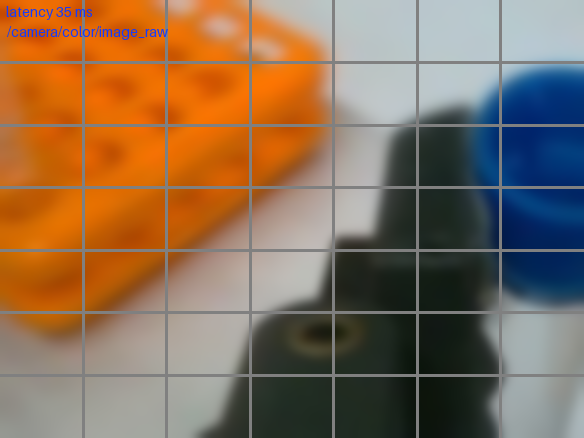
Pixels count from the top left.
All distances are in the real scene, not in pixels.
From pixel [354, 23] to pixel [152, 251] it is 15.6 centimetres.
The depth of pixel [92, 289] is 29.2 centimetres.
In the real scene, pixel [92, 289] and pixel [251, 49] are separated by 9.7 centimetres, point to point.
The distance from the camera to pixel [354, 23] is 40.5 centimetres.
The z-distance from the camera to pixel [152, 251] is 30.3 centimetres.
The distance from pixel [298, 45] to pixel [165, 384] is 11.7 centimetres.
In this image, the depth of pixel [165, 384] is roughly 29.0 centimetres.
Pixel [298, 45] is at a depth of 31.7 centimetres.
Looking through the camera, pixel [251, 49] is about 32.6 centimetres away.
